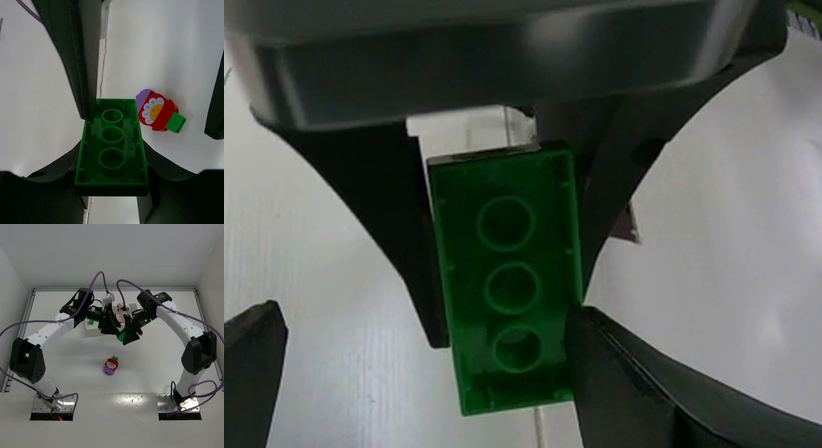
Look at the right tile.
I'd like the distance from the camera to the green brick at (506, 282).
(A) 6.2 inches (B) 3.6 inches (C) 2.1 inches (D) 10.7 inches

(A) 6.2 inches

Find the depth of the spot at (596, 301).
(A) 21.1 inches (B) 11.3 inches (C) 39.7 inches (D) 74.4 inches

(A) 21.1 inches

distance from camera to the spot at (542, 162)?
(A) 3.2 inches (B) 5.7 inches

(B) 5.7 inches

